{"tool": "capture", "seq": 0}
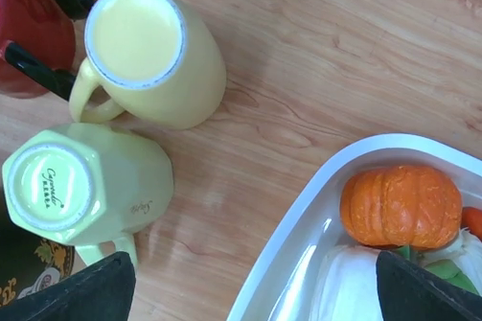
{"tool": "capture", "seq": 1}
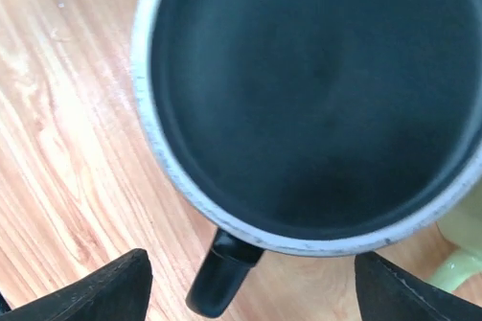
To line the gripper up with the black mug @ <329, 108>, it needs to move 25 millimetres to the right.
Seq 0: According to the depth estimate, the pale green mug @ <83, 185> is 225 millimetres from the camera.
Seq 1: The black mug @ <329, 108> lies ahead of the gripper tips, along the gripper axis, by 9 millimetres.
